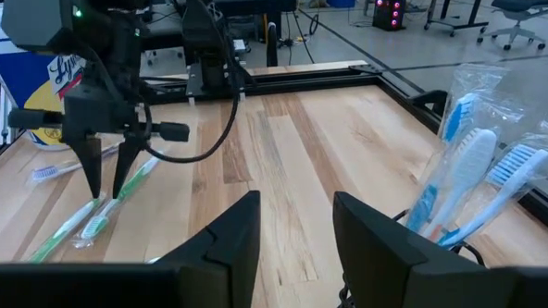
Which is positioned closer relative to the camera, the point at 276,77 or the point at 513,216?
the point at 513,216

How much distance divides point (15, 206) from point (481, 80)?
0.511 metres

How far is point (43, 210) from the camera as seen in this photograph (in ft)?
1.229

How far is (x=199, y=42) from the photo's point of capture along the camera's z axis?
22.33 inches

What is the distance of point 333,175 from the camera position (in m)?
0.426

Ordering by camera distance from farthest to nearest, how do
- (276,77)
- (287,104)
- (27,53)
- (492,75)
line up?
(276,77), (287,104), (27,53), (492,75)

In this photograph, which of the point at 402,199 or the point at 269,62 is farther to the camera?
the point at 269,62

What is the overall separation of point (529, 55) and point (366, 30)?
2066 millimetres

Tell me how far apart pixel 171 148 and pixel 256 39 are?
3420mm

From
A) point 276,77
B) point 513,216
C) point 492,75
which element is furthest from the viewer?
point 276,77

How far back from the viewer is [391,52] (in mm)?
3686

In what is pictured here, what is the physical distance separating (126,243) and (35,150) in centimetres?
30.2

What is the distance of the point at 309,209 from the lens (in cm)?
37.2

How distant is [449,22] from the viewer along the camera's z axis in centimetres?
450.3

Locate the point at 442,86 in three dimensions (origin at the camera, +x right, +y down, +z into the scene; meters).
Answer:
(1.571, -0.632, 2.816)

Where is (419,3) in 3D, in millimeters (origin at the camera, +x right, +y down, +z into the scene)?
(2459, -2546, 5052)

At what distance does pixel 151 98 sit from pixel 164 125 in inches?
12.66

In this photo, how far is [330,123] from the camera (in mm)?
551

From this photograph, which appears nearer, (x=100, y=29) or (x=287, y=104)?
(x=100, y=29)

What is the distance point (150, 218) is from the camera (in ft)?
1.186

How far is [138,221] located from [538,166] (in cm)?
37.3

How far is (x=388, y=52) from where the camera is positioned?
3.688 m

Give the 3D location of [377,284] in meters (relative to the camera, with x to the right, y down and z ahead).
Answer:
(0.024, 0.031, 0.071)
